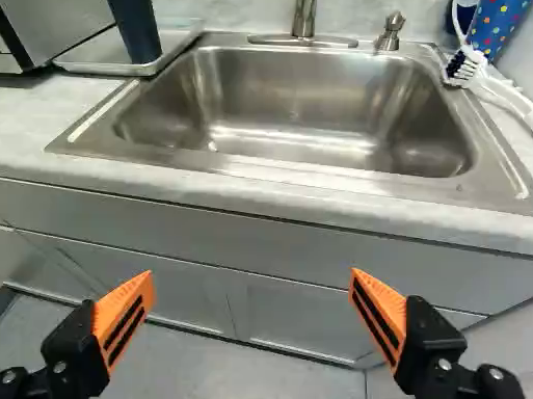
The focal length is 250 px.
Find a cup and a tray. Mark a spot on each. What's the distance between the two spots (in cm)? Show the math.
Cup: at (128, 14), depth ≈ 46.0 cm
Tray: at (158, 64), depth ≈ 47.3 cm
Difference in the image plane ≈ 10.6 cm
Depth difference = 47.3 − 46.0 = 1.3 cm
Distance = √(difference in the image plane² + depth difference²) = √(10.6² + 1.3²) = 10.7 cm
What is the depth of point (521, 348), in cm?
34.4
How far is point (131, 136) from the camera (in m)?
0.42
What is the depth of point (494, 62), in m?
0.50
